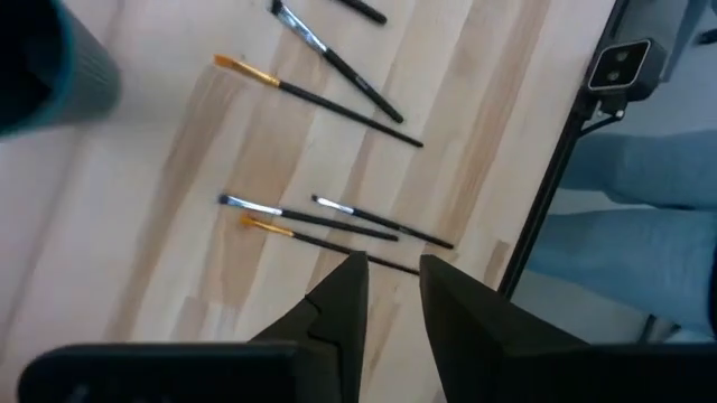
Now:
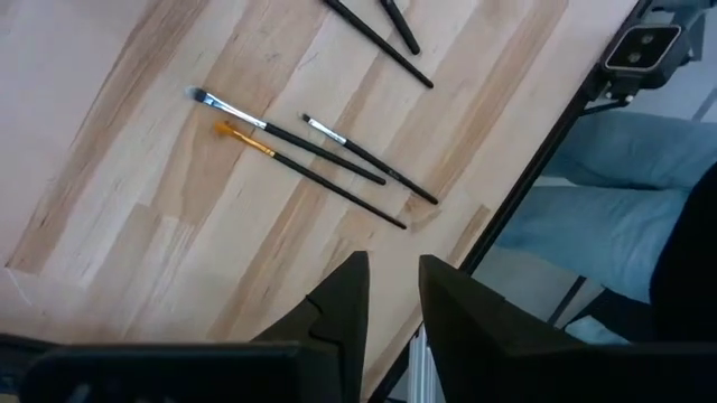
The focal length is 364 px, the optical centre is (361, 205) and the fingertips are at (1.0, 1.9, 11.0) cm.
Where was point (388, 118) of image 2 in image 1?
[387, 182]
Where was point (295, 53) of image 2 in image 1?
[295, 149]
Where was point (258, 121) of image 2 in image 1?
[274, 210]
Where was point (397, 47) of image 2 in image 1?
[382, 121]
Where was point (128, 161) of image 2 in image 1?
[175, 263]
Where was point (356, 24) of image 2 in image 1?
[342, 111]
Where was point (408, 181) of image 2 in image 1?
[419, 233]
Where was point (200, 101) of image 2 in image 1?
[225, 203]
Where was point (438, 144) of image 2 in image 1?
[441, 195]
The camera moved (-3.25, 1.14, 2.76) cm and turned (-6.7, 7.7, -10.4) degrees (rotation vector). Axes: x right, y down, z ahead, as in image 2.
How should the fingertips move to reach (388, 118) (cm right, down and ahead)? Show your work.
Match in image 1: (387, 182)
Lens distortion: small
With the camera's turn undone = (387, 182) rotated by (6.7, -7.7, 10.4) degrees = (346, 140)
Shift in x = 346 - 388 = -42 px
Pixels from centre = 346 - 361 = -15 px
Depth = (focal length · move right - pixels from centre · move ahead) / shift = (364 · (-3.25) - (-15) · 2.76) / (-42) = (-1183 - (-41.4)) / (-42) = -1141.6 / (-42) = 27.2 cm
Right of the camera = (x - centre x) · depth / focal length = (388 - 361) · 27.2 / 364 = 2.0 cm
Down from the camera = (y - centre y) · depth / focal length = (118 - 205) · 27.2 / 364 = -6.5 cm
Offset = (right, down, depth) - fingertips = (2.0, -6.5, 27.2) - (1.0, 1.9, 11.0) = (1.0, -8.4, 16.2) cm
Between the fingers? no
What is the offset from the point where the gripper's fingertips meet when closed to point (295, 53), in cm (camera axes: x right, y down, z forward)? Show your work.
Match in image 1: (295, 149)
Lens distortion: small
With the camera's turn undone = (295, 149) rotated by (6.7, -7.7, 10.4) degrees = (257, 86)
Shift in x = 257 - 295 = -38 px
Pixels from centre = 257 - 361 = -104 px
Depth = (focal length · move right - pixels from centre · move ahead) / shift = (364 · (-3.25) - (-104) · 2.76) / (-38) = (-1183 - (-287.04)) / (-38) = -895.96 / (-38) = 23.6 cm
Right of the camera = (x - centre x) · depth / focal length = (295 - 361) · 23.6 / 364 = -4.3 cm
Down from the camera = (y - centre y) · depth / focal length = (53 - 205) · 23.6 / 364 = -9.9 cm
Offset = (right, down, depth) - fingertips = (-4.3, -9.9, 23.6) - (1.0, 1.9, 11.0) = (-5.3, -11.8, 12.6) cm
Between the fingers? no
